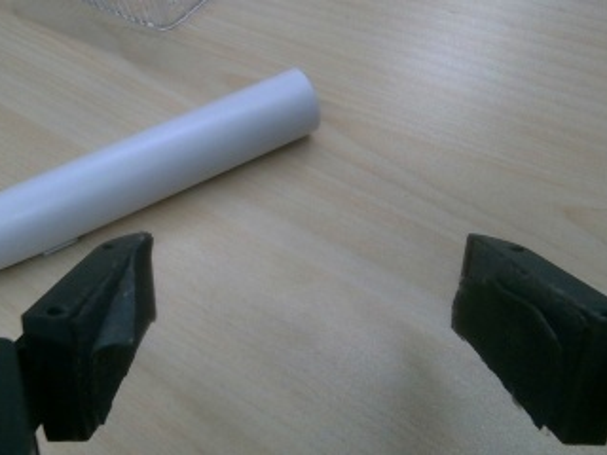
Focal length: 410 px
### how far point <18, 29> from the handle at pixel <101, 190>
14.3cm.

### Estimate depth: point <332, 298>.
13.8cm.

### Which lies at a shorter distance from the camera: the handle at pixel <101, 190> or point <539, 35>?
The handle at pixel <101, 190>.

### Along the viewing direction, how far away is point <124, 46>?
20.0cm.

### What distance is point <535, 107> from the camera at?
18.2cm.

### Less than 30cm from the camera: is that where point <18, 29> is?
Yep.

